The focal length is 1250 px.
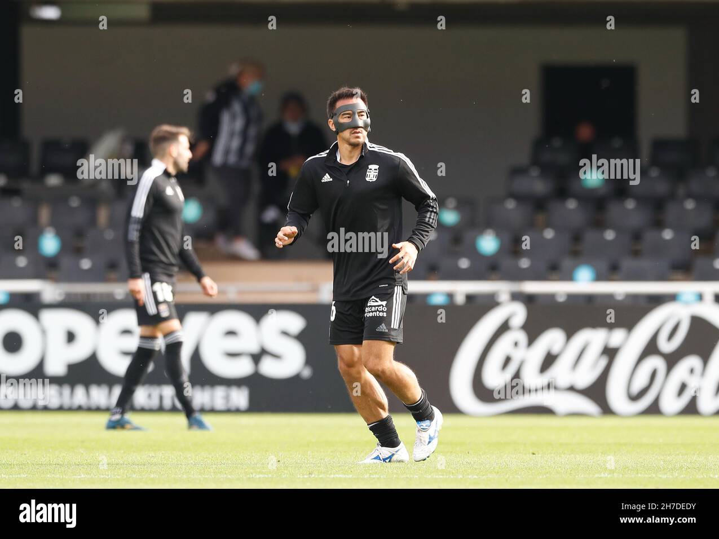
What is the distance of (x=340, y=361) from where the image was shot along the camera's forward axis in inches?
292

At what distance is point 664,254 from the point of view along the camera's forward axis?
15178 millimetres

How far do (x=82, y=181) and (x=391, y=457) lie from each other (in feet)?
32.5

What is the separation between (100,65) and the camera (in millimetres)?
19306

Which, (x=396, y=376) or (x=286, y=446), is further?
(x=286, y=446)

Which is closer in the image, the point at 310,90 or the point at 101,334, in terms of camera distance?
the point at 101,334

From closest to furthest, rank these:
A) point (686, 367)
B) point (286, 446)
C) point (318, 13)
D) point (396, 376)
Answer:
point (396, 376)
point (286, 446)
point (686, 367)
point (318, 13)

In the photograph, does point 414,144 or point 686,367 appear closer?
point 686,367

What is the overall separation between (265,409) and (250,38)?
8351 millimetres

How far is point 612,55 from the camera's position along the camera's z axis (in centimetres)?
1922

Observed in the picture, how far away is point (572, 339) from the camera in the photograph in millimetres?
11745

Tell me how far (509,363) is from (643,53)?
904 cm

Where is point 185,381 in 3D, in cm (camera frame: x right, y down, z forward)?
(-138, 90, 997)

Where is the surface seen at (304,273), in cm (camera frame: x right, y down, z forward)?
(-66, 4, 1495)

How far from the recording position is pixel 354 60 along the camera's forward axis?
19.1 m

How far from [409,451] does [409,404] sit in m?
1.12

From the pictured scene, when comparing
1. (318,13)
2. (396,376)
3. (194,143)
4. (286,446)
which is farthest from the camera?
(318,13)

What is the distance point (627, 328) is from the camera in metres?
11.7

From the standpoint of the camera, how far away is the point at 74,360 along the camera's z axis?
473 inches

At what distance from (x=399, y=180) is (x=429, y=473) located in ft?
5.60

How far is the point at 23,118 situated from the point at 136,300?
10229 millimetres

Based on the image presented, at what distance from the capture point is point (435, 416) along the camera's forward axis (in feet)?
25.2

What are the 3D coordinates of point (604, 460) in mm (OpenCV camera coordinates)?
(1534, 1197, 7827)
